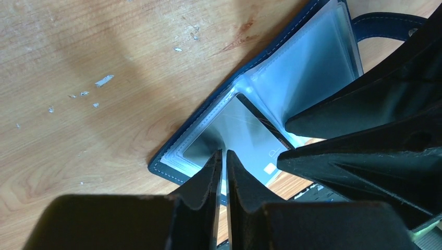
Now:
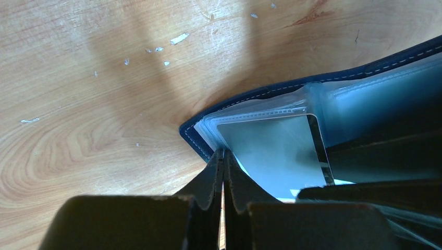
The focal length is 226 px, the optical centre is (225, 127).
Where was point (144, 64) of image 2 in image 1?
[71, 109]
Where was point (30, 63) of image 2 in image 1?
out of view
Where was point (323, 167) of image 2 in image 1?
moved
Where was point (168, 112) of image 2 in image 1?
[108, 148]
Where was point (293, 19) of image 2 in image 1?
[219, 47]
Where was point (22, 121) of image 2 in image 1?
out of view
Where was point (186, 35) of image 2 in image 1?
[111, 77]
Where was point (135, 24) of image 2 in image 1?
[53, 74]
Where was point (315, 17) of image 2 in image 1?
[241, 43]
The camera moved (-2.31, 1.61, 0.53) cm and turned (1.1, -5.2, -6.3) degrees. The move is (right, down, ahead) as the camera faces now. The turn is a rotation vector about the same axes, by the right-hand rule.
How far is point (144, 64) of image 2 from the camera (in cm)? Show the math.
Same point in image 1: (71, 109)
Lens distortion: small
Without the rotation = (71, 109) rotated by (-1.1, 5.2, 6.3) degrees = (102, 99)
Parallax in x = 102 − 144 = -42 px
Pixels from centre = 102 − 225 = -123 px
Depth = (focal length × move right − pixels from centre × move ahead) / parallax = (226 × (-2.31) − (-123) × 0.53) / (-42) = (-522.06 − (-65.19)) / (-42) = -456.87 / (-42) = 10.9 cm
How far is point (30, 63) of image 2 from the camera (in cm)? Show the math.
Same point in image 1: out of view, so can't triangulate
Depth by eye ≈ 9.1 cm
